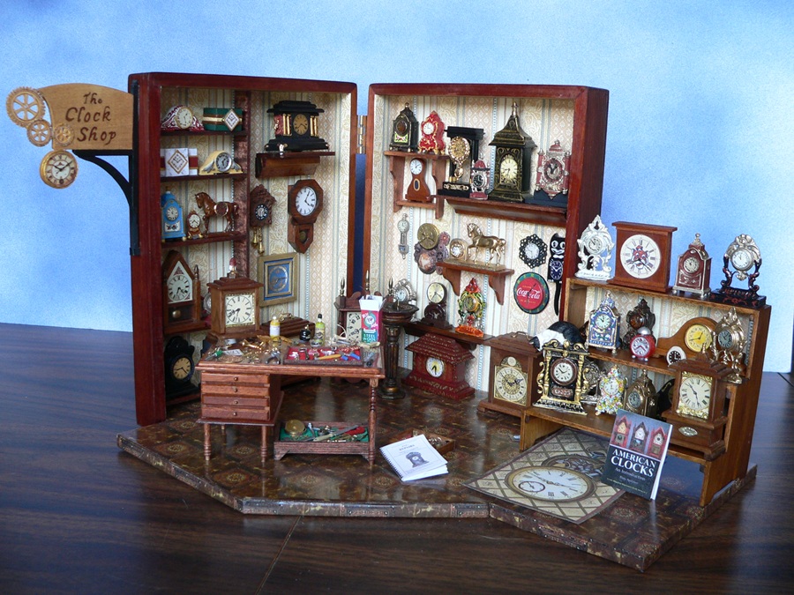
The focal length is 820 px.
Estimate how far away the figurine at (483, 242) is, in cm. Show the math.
Edges: (475, 223), (475, 260)
Actual span: about 3.0 cm
Span in pixels = 260 - 223 = 37 px
Distance from the camera = focal length * actual span / span in pixels = 820 * 3.0 / 37 = 66.5 cm
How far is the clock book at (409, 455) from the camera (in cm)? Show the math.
Edges: (379, 449), (447, 473)
Actual span: about 4.7 cm
Span in pixels = sqrt((447 - 379)^2 + (473 - 449)^2) = 72 px
Distance from the camera = focal length * actual span / span in pixels = 820 * 4.7 / 72 = 53.5 cm
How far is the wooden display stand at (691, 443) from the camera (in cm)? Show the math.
Edges: (522, 413), (752, 445)
Actual span: about 13.9 cm
Span in pixels = sqrt((752 - 522)^2 + (445 - 413)^2) = 232 px
Distance from the camera = focal length * actual span / span in pixels = 820 * 13.9 / 232 = 49.1 cm
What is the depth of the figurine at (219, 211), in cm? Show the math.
Edges: (197, 205), (238, 205)
Actual span: about 3.0 cm
Span in pixels = 238 - 197 = 41 px
Distance from the camera = focal length * actual span / span in pixels = 820 * 3.0 / 41 = 60.0 cm
